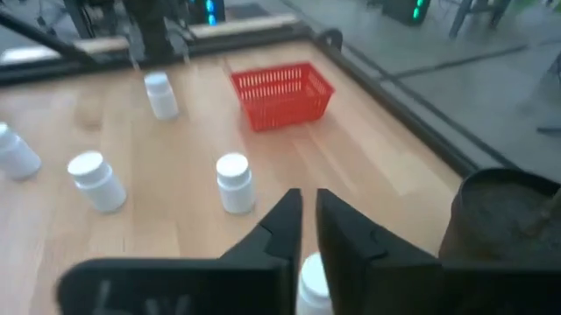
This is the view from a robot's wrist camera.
Prompt: Are the jaws nearer the cap seen at (232,164) or the bottle seen at (96,180)?
Response: cap

Prompt: How far does the dark pot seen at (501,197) sit to either side of the jaws? [centimeters] Just the number. Positive means right.
Response: +20.0

Prompt: tcp to the dark pot along the approach axis, how far
[centimeters] Just the number.
Response: 14.3

